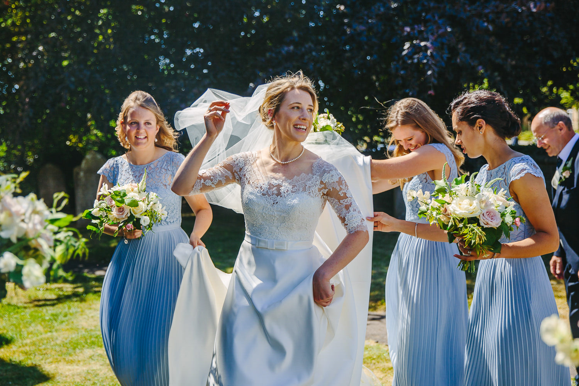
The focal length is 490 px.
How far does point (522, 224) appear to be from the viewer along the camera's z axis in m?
3.00

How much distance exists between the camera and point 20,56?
36.1ft

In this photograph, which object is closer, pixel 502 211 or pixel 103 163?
pixel 502 211

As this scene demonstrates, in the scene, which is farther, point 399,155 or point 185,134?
point 185,134

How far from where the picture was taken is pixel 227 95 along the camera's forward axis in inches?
169

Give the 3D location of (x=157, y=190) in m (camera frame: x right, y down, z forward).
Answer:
(-1.15, -0.03, 4.24)

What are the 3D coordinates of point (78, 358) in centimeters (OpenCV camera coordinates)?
(-240, 188, 552)

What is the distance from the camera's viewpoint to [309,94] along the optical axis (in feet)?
10.8

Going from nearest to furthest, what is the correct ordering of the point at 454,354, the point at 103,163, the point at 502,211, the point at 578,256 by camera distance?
1. the point at 502,211
2. the point at 454,354
3. the point at 578,256
4. the point at 103,163

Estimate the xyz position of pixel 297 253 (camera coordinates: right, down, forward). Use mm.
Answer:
(52, 379, 3068)

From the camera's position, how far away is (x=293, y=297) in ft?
9.61

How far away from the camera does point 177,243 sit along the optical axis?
419 cm

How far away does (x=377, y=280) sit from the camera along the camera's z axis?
29.0ft

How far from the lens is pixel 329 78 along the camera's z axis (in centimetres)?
1130

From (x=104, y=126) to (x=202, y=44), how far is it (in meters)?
3.12

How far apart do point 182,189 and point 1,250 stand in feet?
5.44

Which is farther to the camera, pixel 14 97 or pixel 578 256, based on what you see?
pixel 14 97

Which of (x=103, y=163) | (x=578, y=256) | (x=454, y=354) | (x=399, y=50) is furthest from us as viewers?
(x=103, y=163)

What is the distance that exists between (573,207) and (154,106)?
4.10 meters

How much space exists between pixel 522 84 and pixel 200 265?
31.6 feet

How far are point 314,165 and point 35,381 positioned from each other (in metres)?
3.84

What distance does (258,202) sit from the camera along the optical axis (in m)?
3.06

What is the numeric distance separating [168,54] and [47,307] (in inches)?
266
